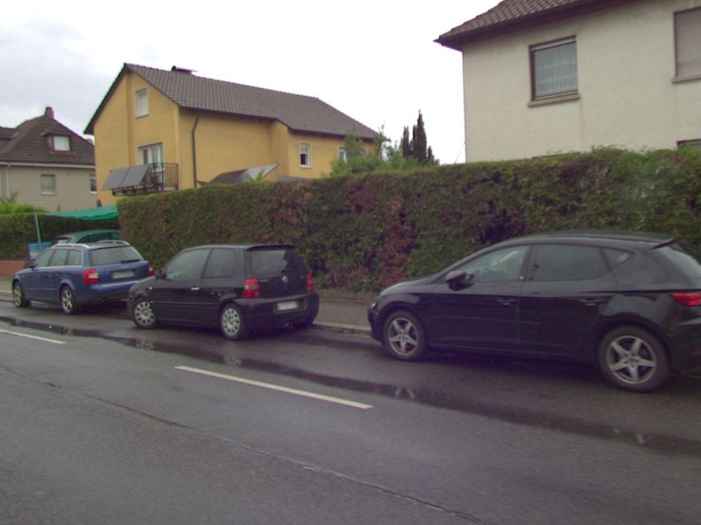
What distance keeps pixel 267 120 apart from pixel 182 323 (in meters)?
22.6

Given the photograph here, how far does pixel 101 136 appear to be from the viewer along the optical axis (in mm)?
33134

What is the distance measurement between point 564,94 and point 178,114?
18.5 meters

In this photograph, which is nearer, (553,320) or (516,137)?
(553,320)

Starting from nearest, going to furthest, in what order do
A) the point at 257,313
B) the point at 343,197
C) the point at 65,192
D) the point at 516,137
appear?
the point at 257,313 < the point at 343,197 < the point at 516,137 < the point at 65,192

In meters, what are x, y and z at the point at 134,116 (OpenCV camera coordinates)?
(-10.67, -7.00, 31.41)

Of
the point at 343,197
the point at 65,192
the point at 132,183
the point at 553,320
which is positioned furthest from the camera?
the point at 65,192

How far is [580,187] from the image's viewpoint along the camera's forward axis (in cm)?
981

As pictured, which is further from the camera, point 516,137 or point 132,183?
point 132,183

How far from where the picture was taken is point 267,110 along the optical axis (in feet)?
107

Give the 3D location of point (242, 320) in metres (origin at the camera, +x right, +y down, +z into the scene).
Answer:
(-1.54, 0.80, 9.25)

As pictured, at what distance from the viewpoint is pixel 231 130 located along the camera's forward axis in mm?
30692

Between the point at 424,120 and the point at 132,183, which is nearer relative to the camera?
the point at 424,120

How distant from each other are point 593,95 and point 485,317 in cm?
1051

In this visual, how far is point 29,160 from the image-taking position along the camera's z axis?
4165 centimetres

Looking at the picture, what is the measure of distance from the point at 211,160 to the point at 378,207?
19.3 meters

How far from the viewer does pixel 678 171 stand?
337 inches

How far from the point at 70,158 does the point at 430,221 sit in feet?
129

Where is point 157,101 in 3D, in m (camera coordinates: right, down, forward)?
(-9.03, -7.34, 29.82)

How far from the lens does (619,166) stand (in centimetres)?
908

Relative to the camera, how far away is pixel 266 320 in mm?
9478

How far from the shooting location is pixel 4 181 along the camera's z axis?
4087cm

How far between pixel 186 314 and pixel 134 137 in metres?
23.9
